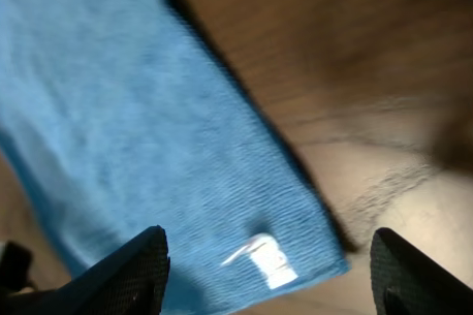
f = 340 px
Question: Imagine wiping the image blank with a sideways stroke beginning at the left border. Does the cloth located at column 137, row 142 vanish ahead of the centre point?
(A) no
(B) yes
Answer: B

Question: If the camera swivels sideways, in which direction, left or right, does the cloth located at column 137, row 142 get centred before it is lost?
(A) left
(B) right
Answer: A

